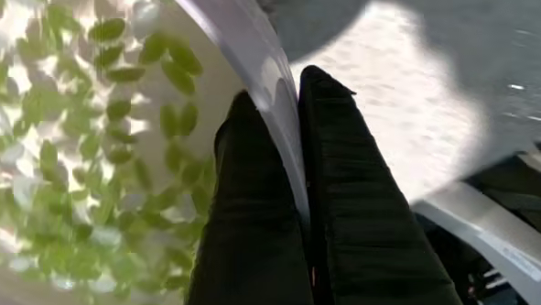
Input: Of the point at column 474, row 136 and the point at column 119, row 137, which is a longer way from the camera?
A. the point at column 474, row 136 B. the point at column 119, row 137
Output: A
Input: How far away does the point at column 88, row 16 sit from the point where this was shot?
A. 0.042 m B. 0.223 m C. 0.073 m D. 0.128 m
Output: D
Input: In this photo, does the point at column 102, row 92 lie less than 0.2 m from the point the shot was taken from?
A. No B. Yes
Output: B
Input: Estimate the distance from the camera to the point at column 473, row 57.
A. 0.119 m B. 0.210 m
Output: B
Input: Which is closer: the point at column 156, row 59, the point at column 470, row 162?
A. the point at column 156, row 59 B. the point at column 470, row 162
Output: A
